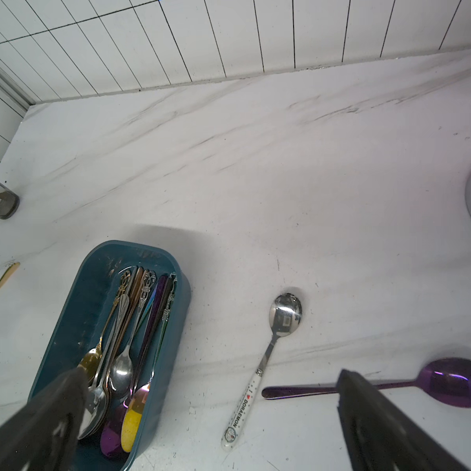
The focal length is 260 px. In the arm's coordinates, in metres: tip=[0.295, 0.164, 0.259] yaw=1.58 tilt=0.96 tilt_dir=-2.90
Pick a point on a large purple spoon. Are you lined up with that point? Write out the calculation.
Large purple spoon: pixel (457, 381)
Spot straight below the gripper: (275, 378)
Gap right in the picture ≈ 0.163 m
Gap up in the picture ≈ 0.000 m
Picture right, in the arm's axes = (cos(yaw), sin(yaw)) = (cos(1.58), sin(1.58)) = (-0.009, 1.000)
Picture up, in the arm's axes = (-sin(yaw), cos(yaw)) = (-1.000, -0.009)
Move = gap right × picture right + gap up × picture up = 0.163 × (-0.009, 1.000) + 0.000 × (-1.000, -0.009) = (-0.001, 0.163) m
Target = tip + move = (0.295, 0.164) + (-0.001, 0.163) = (0.294, 0.327) m
Length of the move = √((-0.001)² + 0.163²) = 0.163 m
Lined up (within 0.02 m)? 0.163 ≥ 0.02, so no
